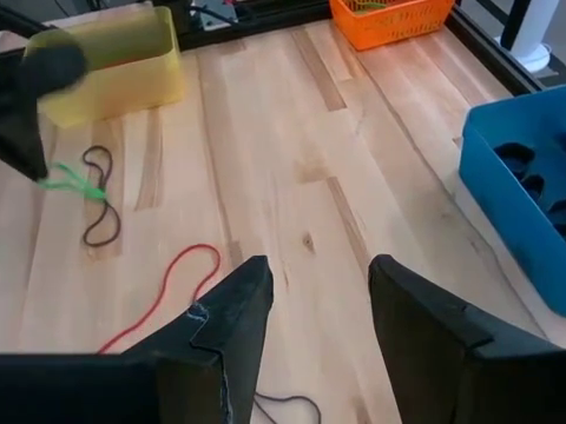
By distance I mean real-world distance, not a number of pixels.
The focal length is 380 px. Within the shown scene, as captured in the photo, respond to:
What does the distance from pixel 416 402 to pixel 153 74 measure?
1.504ft

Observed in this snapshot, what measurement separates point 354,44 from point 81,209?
392mm

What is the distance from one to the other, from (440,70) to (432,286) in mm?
461

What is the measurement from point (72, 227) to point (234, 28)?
0.355m

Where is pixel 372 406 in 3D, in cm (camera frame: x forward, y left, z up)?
(26.4, -6.2, -13.5)

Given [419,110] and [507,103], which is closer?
[507,103]

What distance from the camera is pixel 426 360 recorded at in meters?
0.073

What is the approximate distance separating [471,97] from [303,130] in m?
0.197

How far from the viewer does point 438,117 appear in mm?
422

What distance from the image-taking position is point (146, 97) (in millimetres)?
473

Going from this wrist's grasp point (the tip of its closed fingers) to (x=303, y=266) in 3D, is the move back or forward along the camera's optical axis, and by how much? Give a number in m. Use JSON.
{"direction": "forward", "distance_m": 0.224}

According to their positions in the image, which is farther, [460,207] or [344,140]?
[344,140]

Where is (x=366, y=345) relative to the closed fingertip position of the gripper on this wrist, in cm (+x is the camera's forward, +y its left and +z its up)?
(18.0, -5.0, -8.3)

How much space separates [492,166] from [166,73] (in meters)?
0.363

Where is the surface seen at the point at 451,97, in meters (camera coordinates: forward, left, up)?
(0.439, -0.195, 0.133)

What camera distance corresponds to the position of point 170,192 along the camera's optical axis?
0.400 metres

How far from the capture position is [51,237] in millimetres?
382

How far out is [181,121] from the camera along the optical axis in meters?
0.465

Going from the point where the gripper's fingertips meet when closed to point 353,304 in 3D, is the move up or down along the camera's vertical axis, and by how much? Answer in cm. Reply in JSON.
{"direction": "down", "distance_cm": 5.7}

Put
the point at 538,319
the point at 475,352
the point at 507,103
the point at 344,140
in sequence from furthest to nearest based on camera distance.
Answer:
the point at 344,140
the point at 507,103
the point at 538,319
the point at 475,352

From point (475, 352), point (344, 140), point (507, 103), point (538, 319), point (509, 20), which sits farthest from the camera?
point (509, 20)

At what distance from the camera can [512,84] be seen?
429 millimetres

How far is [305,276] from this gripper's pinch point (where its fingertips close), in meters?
0.222

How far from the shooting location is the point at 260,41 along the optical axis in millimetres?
552

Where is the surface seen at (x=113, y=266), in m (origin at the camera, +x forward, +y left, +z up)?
(0.355, 0.155, -0.050)

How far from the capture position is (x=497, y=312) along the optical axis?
292 mm
